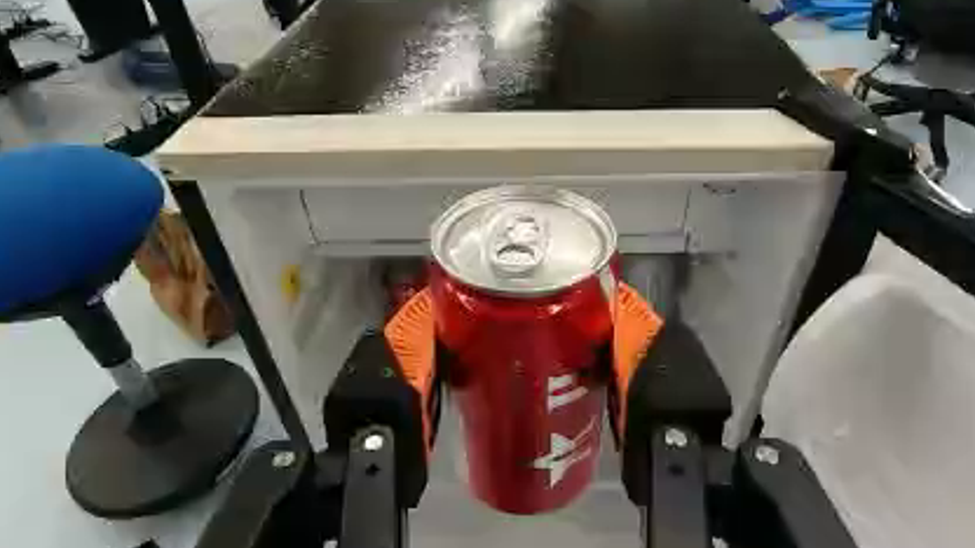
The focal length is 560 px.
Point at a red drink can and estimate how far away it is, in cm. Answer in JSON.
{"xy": [535, 420], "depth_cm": 17.8}
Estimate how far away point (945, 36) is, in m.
1.641
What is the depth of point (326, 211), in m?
0.483
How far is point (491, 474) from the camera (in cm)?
19.5
